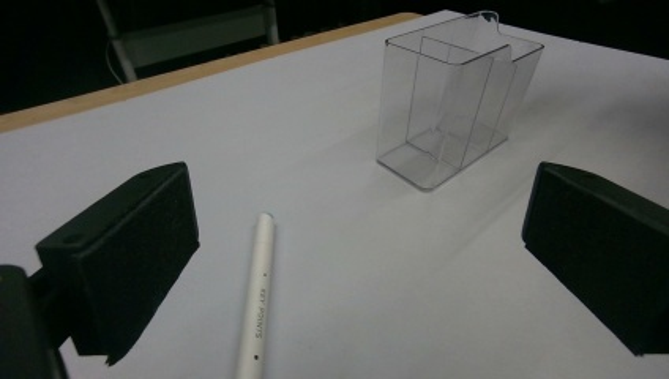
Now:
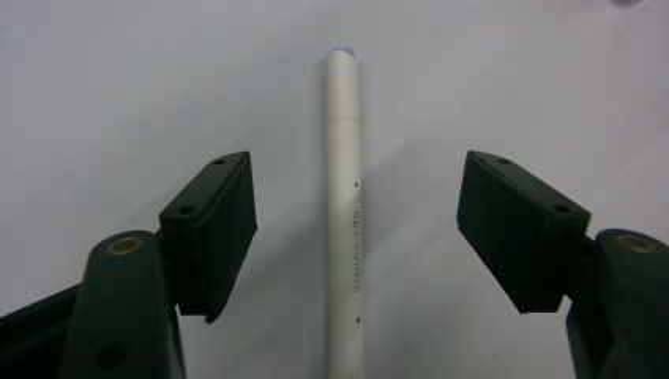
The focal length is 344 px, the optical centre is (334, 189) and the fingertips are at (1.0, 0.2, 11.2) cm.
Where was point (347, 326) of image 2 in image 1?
[247, 359]
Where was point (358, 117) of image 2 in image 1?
[271, 243]
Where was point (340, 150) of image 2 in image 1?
[256, 257]
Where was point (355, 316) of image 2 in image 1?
[254, 354]
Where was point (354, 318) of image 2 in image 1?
[252, 355]
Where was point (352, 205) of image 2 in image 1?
[260, 284]
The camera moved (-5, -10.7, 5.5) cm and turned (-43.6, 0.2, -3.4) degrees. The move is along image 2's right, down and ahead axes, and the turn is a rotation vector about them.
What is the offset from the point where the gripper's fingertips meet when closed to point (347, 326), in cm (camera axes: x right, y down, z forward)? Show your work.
Same point in image 1: (247, 359)
Lens distortion: small
Corrected for the turn = (247, 359) rotated by (43.6, -0.2, 3.4) degrees = (249, 77)
Disparity in y = 77 - 326 = -249 px
Pixels from centre = 77 - 189 = -112 px
Depth = (focal length × move down - pixels from centre × move ahead) / disparity = (344 × (-10.7) - (-112) × 5.5) / (-249) = (-3680.8 - (-616)) / (-249) = -3064.8 / (-249) = 12.3 cm
Right of the camera = (x - centre x) × depth / focal length = (347 - 334) × 12.3 / 344 = 0.5 cm
Down from the camera = (y - centre y) × depth / focal length = (326 - 189) × 12.3 / 344 = 4.9 cm
From the fingertips = (right, down, depth) - fingertips = (0.5, 4.9, 12.3) - (1.0, 0.2, 11.2) = (-0.5, 4.7, 1.1) cm
Between the fingers? no
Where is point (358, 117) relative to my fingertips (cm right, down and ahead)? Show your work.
Same point in image 1: (271, 243)
Lens distortion: small
Corrected for the turn = (271, 243) rotated by (43.6, -0.2, 3.4) degrees = (262, -54)
Disparity in y = -54 - 117 = -171 px
Pixels from centre = -54 - 189 = -243 px
Depth = (focal length × move down - pixels from centre × move ahead) / disparity = (344 × (-10.7) - (-243) × 5.5) / (-171) = (-3680.8 - (-1336.5)) / (-171) = -2344.3 / (-171) = 13.7 cm
Right of the camera = (x - centre x) × depth / focal length = (358 - 334) × 13.7 / 344 = 1.0 cm
Down from the camera = (y - centre y) × depth / focal length = (117 - 189) × 13.7 / 344 = -2.9 cm
From the fingertips = (right, down, depth) - fingertips = (1.0, -2.9, 13.7) - (1.0, 0.2, 11.2) = (0.0, -3.1, 2.5) cm
Between the fingers? no
